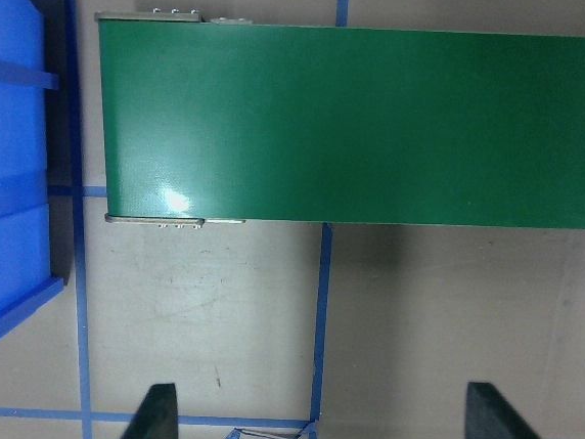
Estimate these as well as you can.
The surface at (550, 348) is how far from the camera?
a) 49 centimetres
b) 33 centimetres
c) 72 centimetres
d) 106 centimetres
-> a)
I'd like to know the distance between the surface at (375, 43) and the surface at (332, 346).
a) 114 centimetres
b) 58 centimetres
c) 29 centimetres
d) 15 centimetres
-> c)
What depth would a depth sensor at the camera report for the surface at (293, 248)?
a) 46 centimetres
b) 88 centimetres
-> a)
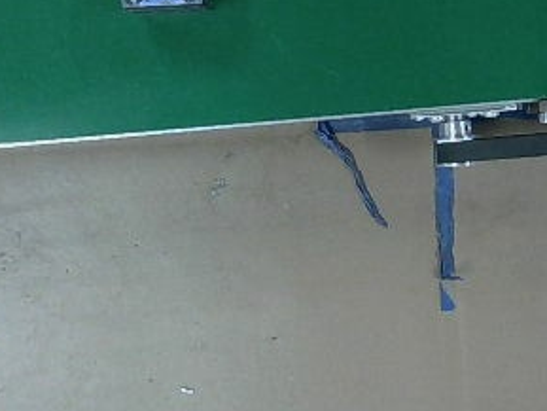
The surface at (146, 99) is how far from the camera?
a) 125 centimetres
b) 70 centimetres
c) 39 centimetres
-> c)
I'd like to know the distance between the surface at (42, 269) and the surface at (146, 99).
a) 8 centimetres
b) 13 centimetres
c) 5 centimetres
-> b)
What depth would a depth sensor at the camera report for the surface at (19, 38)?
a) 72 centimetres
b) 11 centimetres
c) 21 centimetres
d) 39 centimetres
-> d)
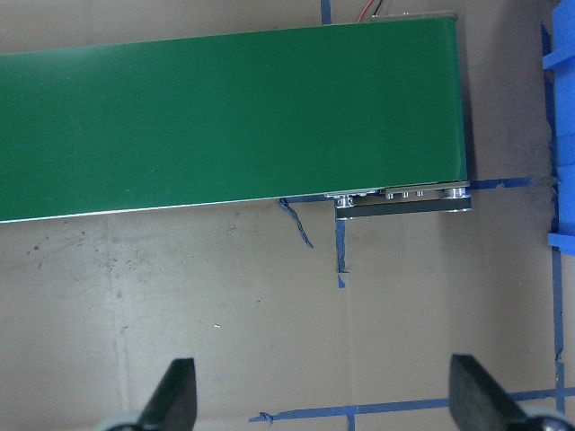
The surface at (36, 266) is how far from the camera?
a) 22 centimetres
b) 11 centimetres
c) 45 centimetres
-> c)
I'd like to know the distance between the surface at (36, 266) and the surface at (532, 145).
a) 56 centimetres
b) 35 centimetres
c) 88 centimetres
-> a)
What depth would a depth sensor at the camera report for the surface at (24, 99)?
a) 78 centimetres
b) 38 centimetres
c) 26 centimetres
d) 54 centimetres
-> b)
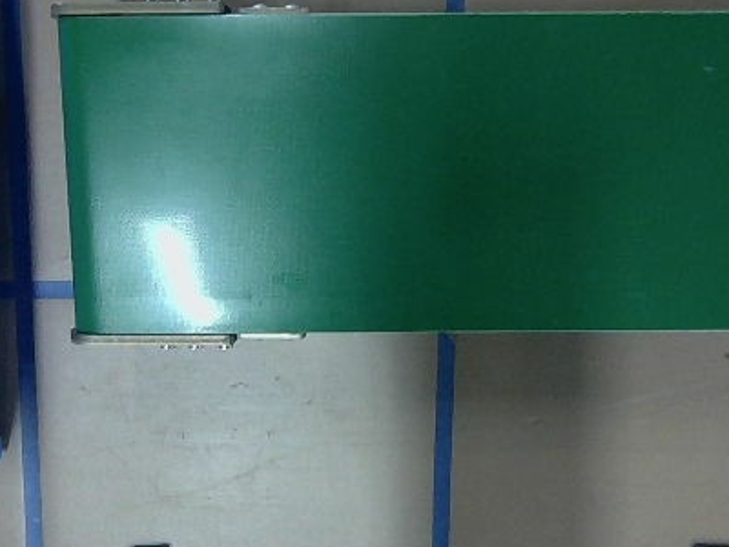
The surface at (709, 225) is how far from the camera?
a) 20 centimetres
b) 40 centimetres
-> b)
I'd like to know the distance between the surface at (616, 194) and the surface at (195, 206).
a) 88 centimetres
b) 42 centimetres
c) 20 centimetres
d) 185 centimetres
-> c)
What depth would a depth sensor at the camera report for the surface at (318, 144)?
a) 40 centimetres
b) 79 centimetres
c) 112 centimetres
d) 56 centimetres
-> a)
